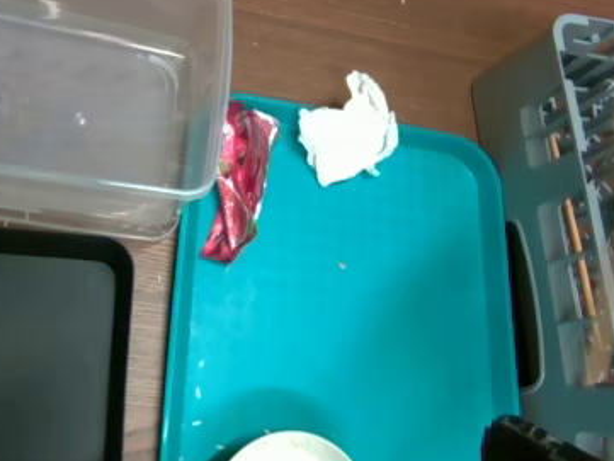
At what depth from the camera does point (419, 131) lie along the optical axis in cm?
54.2

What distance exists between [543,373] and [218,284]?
0.286 m

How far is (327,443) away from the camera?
40.3cm

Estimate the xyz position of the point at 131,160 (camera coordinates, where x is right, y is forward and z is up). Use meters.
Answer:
(-0.144, 0.440, 0.058)

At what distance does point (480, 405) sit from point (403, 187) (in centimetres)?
20.2

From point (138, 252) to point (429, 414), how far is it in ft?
0.903

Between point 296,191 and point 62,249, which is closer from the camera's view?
point 62,249

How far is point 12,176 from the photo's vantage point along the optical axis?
31.1 cm

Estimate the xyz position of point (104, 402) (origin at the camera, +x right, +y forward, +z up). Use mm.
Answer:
(-146, 381, -125)

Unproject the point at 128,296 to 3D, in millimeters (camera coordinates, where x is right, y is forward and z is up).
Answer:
(-136, 404, -50)

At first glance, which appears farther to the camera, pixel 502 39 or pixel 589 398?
pixel 502 39

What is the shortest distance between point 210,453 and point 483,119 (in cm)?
41.4

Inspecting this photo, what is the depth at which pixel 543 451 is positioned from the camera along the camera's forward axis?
0.085 m

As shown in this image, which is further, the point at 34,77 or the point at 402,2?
the point at 402,2

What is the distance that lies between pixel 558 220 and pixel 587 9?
350 millimetres

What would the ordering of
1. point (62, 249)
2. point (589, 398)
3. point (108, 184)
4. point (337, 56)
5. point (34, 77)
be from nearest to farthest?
point (108, 184) < point (62, 249) < point (34, 77) < point (589, 398) < point (337, 56)

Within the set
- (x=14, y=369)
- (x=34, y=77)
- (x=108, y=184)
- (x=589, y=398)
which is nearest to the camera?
(x=108, y=184)

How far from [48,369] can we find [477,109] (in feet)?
1.565

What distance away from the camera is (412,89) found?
0.579 meters

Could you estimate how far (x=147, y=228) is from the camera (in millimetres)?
419

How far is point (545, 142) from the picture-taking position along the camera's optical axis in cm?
52.2

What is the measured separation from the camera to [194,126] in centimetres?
42.9

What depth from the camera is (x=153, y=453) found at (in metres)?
0.384
